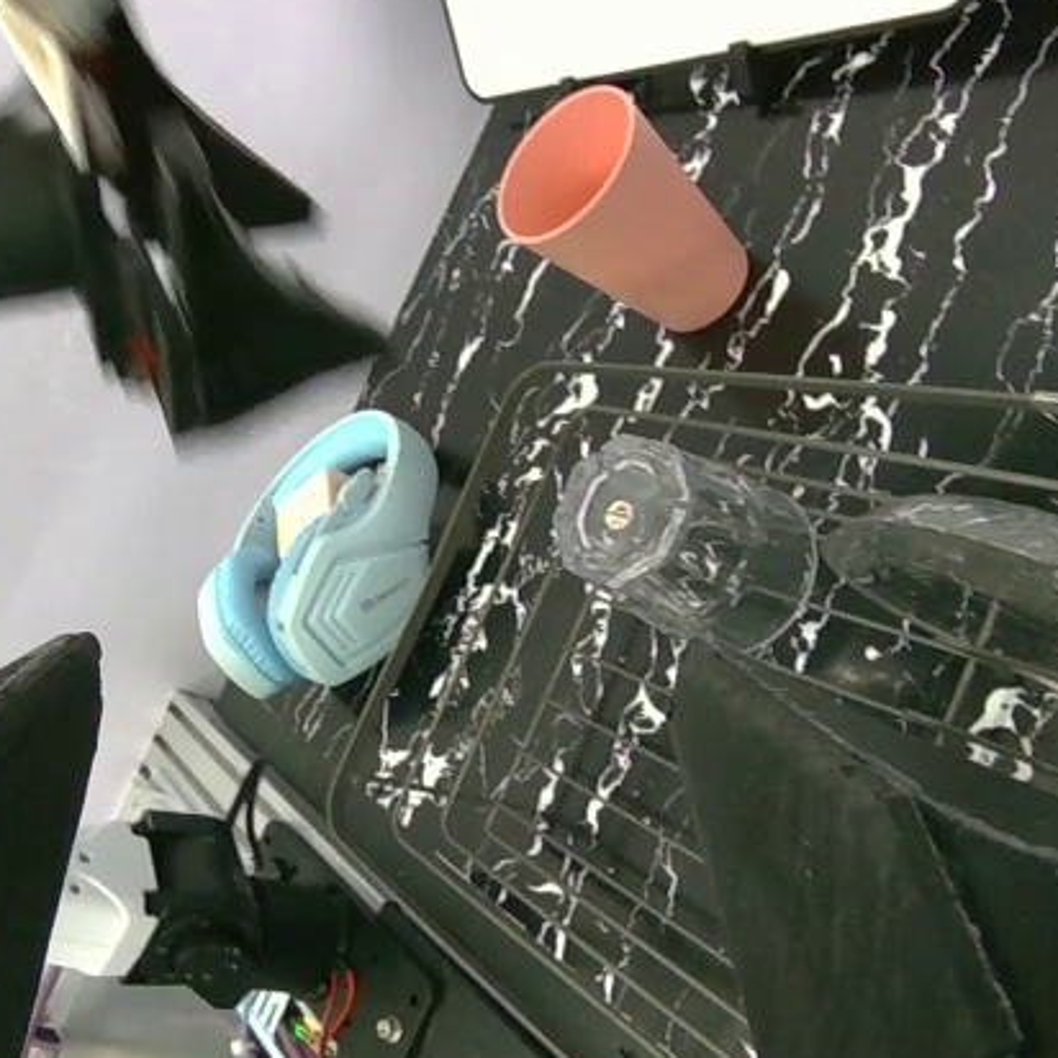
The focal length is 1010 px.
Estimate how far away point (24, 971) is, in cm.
12.0
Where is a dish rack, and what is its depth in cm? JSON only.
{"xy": [507, 784], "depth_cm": 55.9}
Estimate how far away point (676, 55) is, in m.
0.624
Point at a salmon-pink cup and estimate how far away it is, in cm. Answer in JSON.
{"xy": [597, 206], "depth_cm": 47.6}
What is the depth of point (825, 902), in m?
0.095
